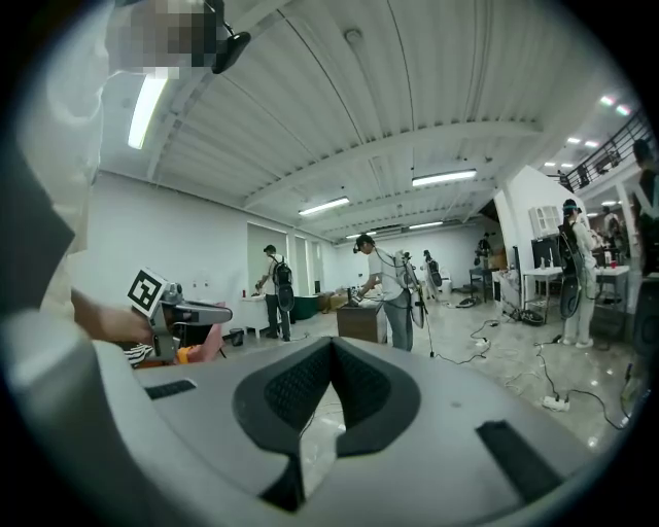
how far away is the point at 452,357 from the camera in this shot
I need it in feet.
It's 4.7 feet away.

What's farther from the viewpoint: the point at 244,123 or the point at 466,308?
It would be the point at 466,308.

What's the distance from my viewpoint to the point at 267,320? I need it in feet.
About 10.1 feet from the camera.

What's the z-distance of the point at 386,221 from the camera? I need it in feet.
About 17.2 feet from the camera.

Give me the depth of the point at 334,136. I need it in feet.
About 6.0 feet from the camera.

